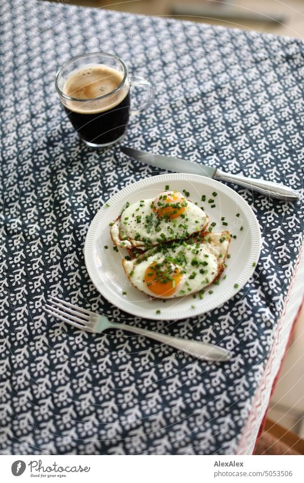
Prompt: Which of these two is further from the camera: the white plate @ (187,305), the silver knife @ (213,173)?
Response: silver knife

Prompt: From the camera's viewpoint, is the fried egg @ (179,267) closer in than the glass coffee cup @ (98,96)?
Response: Yes.

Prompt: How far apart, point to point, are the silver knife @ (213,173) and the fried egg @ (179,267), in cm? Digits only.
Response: 14.5

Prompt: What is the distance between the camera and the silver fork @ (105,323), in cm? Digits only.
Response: 61.3

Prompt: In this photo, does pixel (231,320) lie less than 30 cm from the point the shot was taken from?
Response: No.

